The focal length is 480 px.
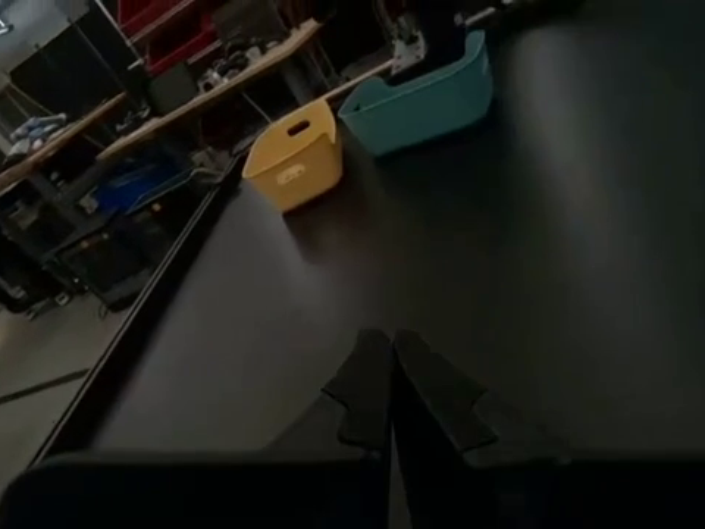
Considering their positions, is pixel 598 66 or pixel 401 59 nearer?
pixel 598 66

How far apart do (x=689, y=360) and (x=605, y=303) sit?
48mm

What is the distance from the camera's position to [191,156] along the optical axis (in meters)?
3.59

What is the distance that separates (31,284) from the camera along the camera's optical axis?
364.2 centimetres

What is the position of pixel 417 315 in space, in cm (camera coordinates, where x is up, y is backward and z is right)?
(-3.2, -30.4, 4.1)

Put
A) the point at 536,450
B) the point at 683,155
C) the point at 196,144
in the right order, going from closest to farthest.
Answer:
the point at 536,450 → the point at 683,155 → the point at 196,144

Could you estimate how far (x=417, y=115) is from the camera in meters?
0.47

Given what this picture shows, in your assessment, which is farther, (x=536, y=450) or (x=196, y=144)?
(x=196, y=144)

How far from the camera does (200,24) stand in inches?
134.42

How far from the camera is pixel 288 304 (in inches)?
15.41

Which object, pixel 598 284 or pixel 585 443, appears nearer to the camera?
pixel 585 443

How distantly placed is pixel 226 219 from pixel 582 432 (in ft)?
1.74

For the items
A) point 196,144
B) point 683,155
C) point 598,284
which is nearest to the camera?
point 598,284

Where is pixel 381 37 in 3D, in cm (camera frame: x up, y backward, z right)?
(169.6, -356.6, 21.0)

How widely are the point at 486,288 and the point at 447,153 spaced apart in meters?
0.20

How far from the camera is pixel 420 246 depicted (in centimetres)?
36.1

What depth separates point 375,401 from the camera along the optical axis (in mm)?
71

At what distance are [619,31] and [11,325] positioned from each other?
477.5 centimetres

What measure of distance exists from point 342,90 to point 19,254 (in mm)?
3686

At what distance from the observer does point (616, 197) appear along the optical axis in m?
0.29

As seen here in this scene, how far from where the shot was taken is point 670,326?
0.703ft

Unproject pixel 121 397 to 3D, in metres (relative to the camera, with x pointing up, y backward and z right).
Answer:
(-0.119, -0.417, -0.207)

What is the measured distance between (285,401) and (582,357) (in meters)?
0.18
